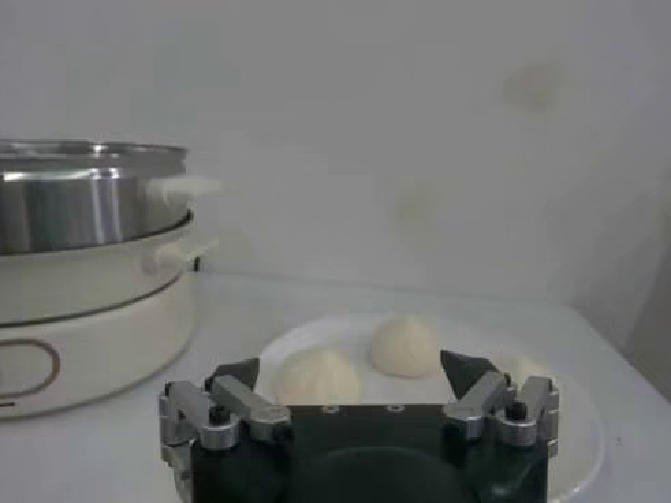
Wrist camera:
the surface at [220, 105]-the surface at [153, 380] closer to camera ... surface at [153, 380]
direct distance the surface at [280, 268]–the surface at [133, 468] (cm) ... 44.8
the surface at [502, 112]/the surface at [280, 268] farther from lens ... surface at [280, 268]
camera-to-surface at [133, 468] distance (cm) ... 33.7
direct distance the surface at [502, 112]–the surface at [153, 380] (cm) ... 57.8
the surface at [26, 118] distance from viewpoint (cm) ... 76.1
Euclidean the surface at [563, 293]–the surface at [26, 118] (cm) ... 93.6
